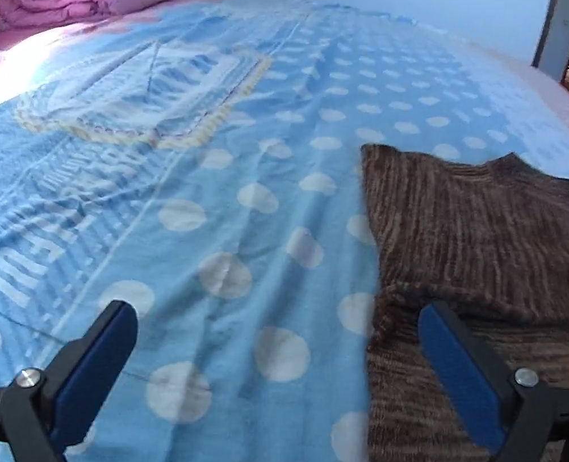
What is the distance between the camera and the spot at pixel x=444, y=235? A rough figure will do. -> It's about 23 cm away.
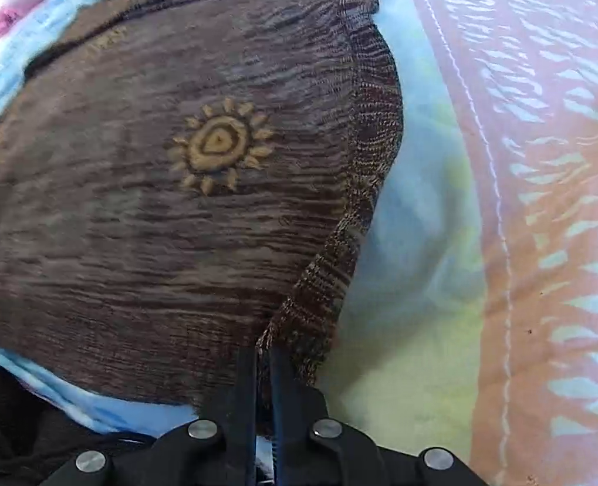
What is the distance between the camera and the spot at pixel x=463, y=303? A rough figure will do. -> It's about 11 cm away.
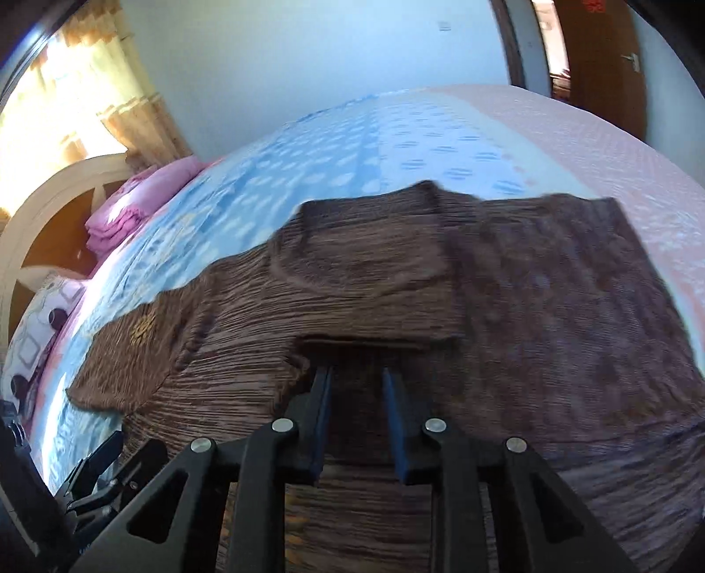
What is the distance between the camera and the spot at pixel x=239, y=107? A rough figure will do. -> It's about 158 cm away.
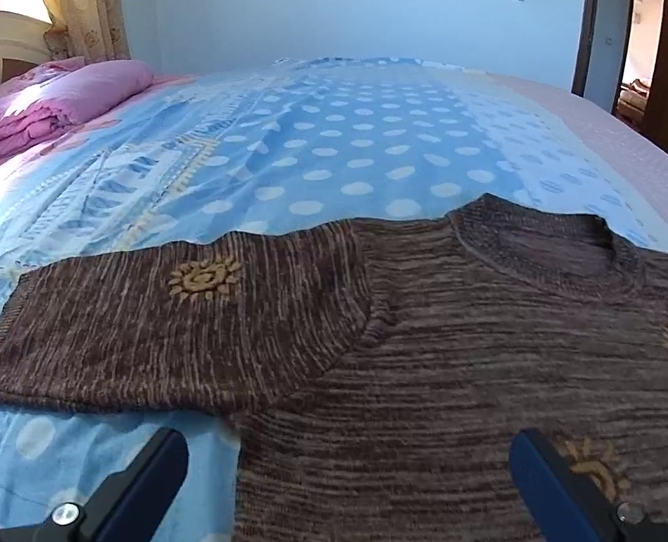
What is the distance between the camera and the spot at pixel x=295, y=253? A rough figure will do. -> It's about 28 cm away.
